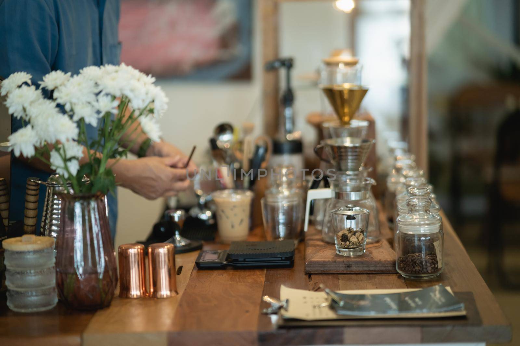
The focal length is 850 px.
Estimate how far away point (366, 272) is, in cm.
152.1
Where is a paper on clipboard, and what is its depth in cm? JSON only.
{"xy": [314, 300], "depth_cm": 136.9}
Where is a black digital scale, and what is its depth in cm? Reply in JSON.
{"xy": [250, 256], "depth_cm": 156.3}
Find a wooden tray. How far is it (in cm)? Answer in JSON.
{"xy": [349, 264], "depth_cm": 152.5}
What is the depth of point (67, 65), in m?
1.75
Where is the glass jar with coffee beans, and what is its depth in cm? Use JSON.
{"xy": [419, 241], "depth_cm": 147.0}
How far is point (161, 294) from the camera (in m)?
1.43
